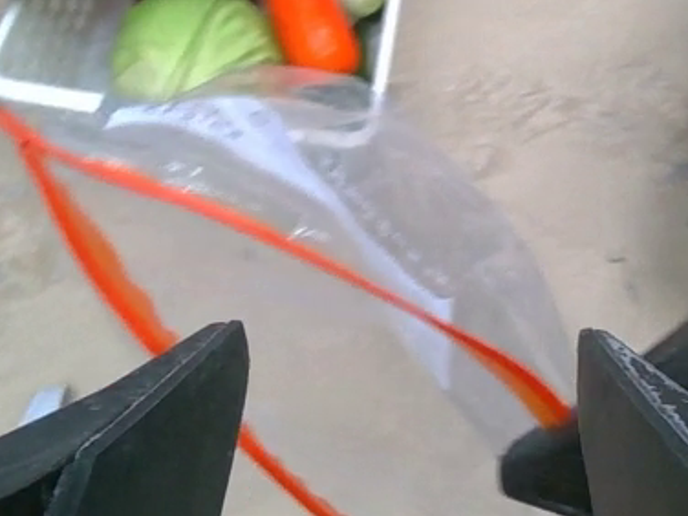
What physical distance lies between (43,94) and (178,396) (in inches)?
13.91

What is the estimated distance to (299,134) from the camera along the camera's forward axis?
0.435 meters

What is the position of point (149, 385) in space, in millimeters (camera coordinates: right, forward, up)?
(-26, 114, -17)

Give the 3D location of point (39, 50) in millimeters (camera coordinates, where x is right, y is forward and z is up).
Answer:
(-176, 479, 122)

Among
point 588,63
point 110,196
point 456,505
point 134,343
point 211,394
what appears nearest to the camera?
point 211,394

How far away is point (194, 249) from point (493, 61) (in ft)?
0.808

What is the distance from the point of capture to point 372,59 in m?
0.515

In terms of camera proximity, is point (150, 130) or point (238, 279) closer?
point (150, 130)

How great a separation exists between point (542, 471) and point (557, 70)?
1.284 feet

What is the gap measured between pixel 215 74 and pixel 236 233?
97 millimetres

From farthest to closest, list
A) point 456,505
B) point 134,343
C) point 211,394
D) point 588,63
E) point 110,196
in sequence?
1. point 588,63
2. point 110,196
3. point 134,343
4. point 456,505
5. point 211,394

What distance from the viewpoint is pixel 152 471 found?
0.349ft

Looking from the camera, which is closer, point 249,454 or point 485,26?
point 249,454

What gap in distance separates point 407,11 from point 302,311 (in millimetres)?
244

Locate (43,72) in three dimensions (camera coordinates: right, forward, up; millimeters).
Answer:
(-176, 486, 110)

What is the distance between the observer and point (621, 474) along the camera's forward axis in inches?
4.28

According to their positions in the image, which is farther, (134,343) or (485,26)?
(485,26)

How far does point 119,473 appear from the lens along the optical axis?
0.315ft

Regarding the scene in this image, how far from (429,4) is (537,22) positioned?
82mm

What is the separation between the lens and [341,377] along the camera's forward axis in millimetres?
451

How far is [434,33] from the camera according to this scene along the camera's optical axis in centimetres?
56.0

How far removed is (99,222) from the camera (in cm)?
48.8

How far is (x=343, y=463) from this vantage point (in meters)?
0.431
